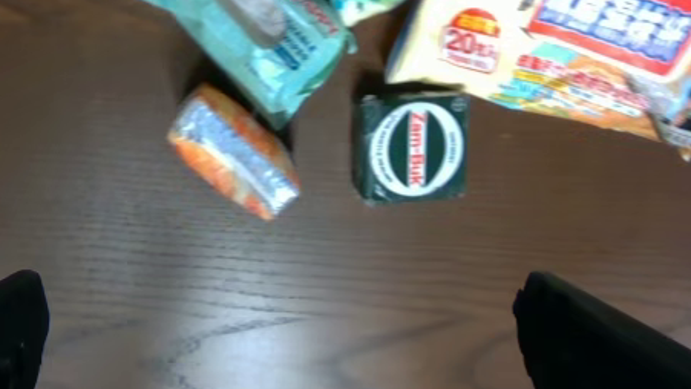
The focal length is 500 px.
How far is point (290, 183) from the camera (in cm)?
26.7
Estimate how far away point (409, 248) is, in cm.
32.6
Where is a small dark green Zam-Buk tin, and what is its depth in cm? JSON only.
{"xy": [408, 124], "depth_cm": 28.2}
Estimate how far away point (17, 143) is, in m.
0.28
